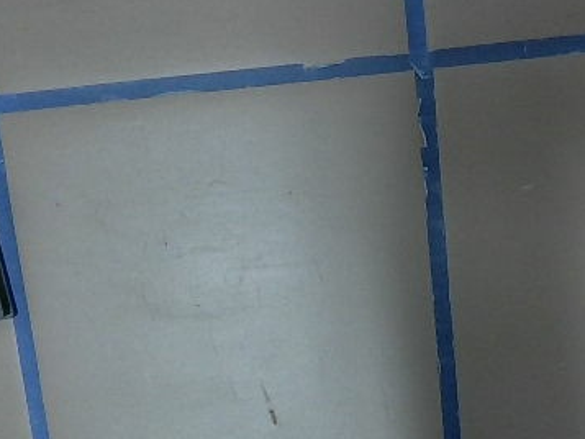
distance camera the spot at (56,389)
Give it in cm.
45.4 centimeters
More than 80 centimeters between the camera and the spot at (538,428)?
No
Along the viewing direction, how far away is the spot at (549,189)? Give it in cm.
41.0 centimeters
At what distance from the camera does the spot at (207,54) appear? Give it in cm.
41.5 centimeters
